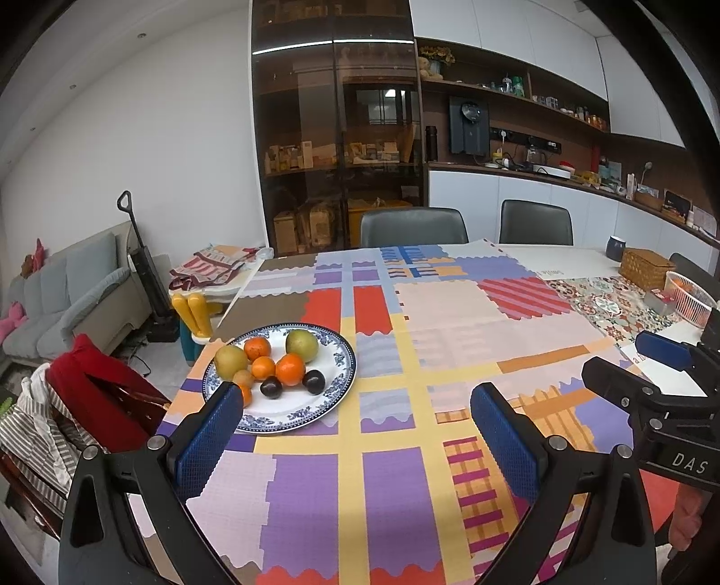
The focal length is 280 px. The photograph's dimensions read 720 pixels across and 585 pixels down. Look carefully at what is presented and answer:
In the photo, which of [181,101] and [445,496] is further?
[181,101]

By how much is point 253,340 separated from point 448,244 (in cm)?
71.0

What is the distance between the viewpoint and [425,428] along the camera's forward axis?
0.276 meters

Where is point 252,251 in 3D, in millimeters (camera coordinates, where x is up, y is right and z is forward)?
(319, -611, 1524)

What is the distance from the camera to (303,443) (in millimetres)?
267

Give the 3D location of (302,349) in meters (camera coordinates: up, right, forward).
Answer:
(-0.057, -0.071, 0.355)

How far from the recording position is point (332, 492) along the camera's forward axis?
8.48 inches

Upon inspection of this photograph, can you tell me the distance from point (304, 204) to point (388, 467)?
1.469m

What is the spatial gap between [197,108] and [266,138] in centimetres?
64.0

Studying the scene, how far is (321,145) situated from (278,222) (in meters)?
0.470

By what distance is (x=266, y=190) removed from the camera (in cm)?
126.6

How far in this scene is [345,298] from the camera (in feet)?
1.795

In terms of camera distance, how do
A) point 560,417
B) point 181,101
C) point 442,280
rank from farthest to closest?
1. point 181,101
2. point 442,280
3. point 560,417

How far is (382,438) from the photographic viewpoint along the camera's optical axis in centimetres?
26.9

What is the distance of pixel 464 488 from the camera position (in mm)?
206

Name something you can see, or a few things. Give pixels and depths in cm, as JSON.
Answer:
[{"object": "white counter", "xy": [517, 189], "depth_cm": 119.1}]

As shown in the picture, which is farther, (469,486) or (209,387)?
(209,387)

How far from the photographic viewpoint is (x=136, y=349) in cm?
155.9
